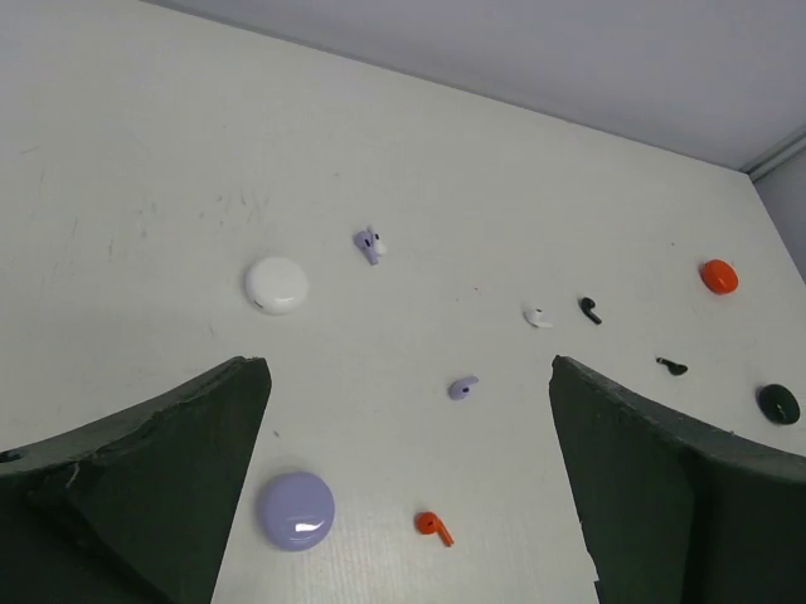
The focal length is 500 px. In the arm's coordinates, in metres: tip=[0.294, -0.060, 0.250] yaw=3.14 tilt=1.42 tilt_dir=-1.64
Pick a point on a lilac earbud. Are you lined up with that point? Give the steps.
Lilac earbud: at (460, 389)
Going straight down, the gripper lands at: (275, 487)
Offset right in the picture ≈ 0.143 m
Offset up in the picture ≈ 0.091 m
Picture right, in the arm's axes = (cos(yaw), sin(yaw)) = (cos(3.14), sin(3.14)) = (-1.000, 0.002)
Picture up, in the arm's axes = (-sin(yaw), cos(yaw)) = (-0.002, -1.000)
Move = offset right × picture right + offset up × picture up = 0.143 × (-1.000, 0.002) + 0.091 × (-0.002, -1.000) = (-0.143, -0.091) m
Goal = tip + move = (0.294, -0.060) + (-0.143, -0.091) = (0.151, -0.151) m
Distance to move = √((-0.143)² + (-0.091)²) = 0.169 m
Lined up (within 0.02 m)? 0.169 ≥ 0.02, so no
